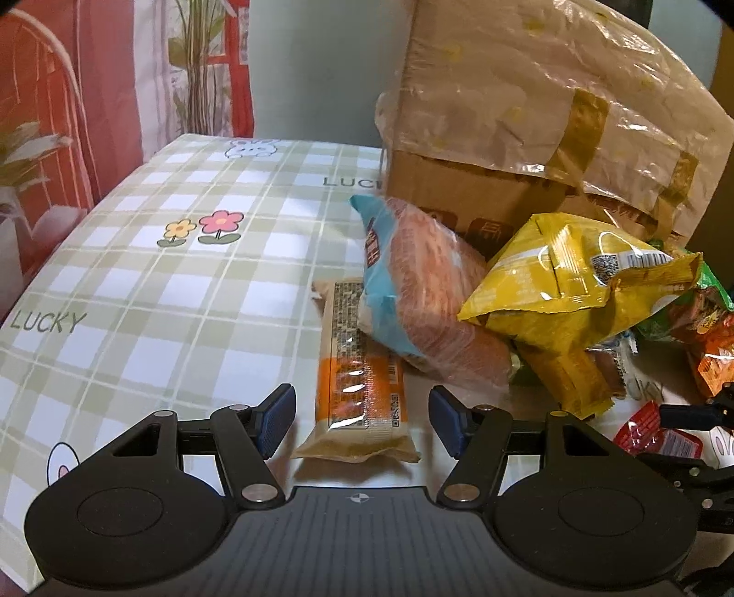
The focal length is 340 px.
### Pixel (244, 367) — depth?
187 millimeters

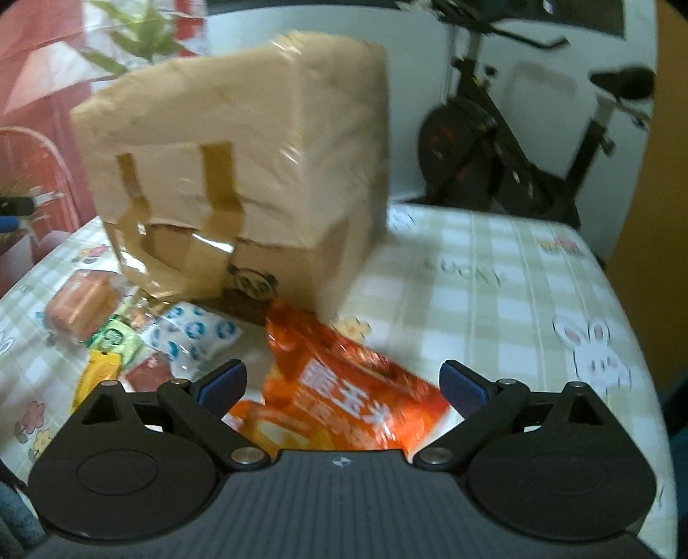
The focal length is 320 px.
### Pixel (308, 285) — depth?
221 millimeters

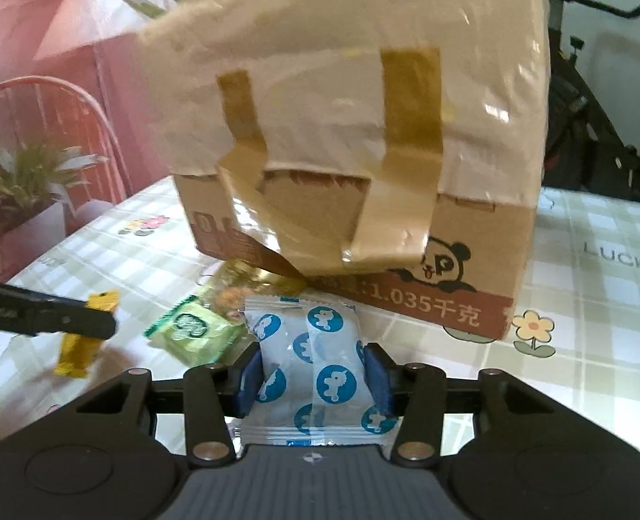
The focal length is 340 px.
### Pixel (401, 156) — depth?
160 millimeters

